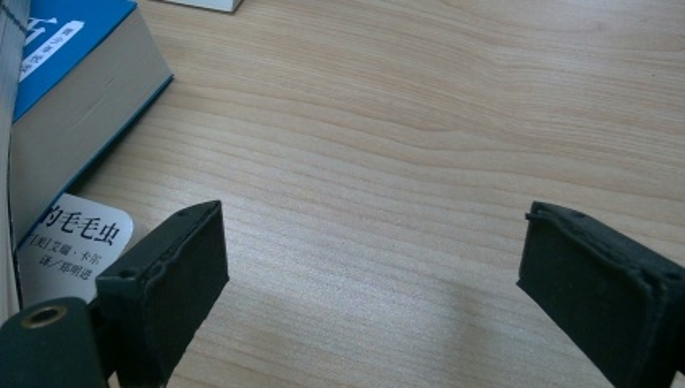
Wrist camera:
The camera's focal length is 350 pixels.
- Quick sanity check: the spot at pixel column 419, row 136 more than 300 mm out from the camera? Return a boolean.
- False
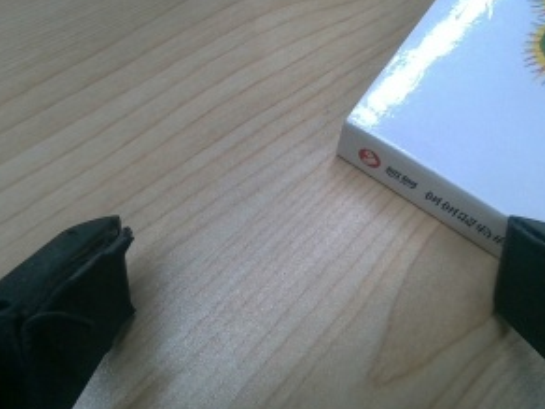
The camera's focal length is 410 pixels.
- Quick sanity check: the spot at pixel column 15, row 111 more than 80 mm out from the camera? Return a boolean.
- True
